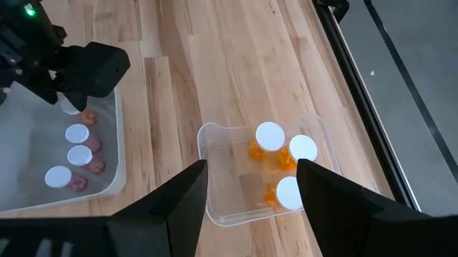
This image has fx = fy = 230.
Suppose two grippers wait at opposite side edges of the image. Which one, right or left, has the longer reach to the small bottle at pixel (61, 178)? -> right
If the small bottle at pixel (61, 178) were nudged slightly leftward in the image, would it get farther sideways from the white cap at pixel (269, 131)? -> yes
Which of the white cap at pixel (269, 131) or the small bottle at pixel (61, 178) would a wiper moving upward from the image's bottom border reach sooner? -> the small bottle
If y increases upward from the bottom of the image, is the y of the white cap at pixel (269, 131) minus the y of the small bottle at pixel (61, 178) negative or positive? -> positive
